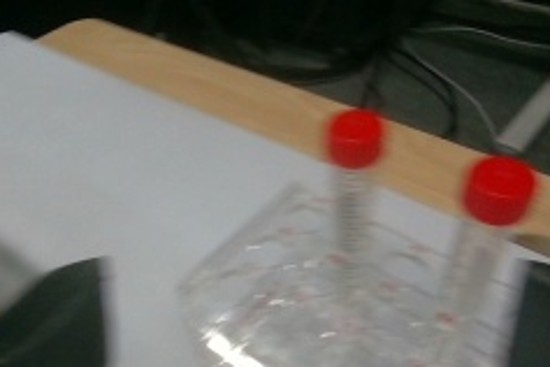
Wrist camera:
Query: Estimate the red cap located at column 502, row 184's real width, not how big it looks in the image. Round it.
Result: About 2 cm across.
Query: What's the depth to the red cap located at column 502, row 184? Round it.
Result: Around 14 cm.
